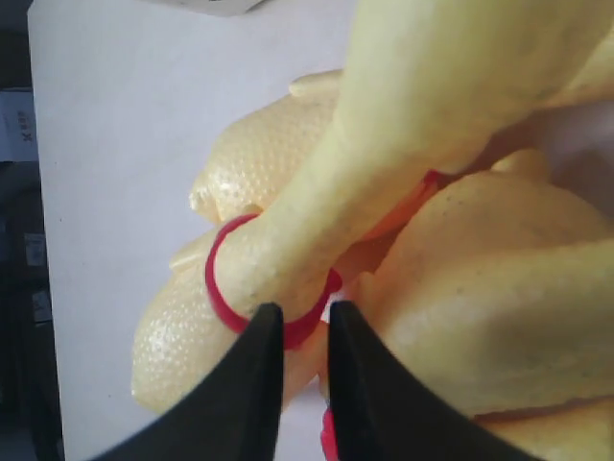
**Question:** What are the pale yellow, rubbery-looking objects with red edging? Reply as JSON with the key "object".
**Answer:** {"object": "rubber chickens"}

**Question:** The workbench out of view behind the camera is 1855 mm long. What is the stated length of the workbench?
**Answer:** 1855 mm

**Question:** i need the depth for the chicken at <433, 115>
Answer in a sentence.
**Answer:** The depth is 81 millimeters.

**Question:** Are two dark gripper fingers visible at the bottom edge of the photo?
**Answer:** Yes, two dark gripper fingers are visible at the bottom edge.

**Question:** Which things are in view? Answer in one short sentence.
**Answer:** There are several pale yellow rubbery objects with red trim, a pale surface beneath them, and two dark gripper fingers.

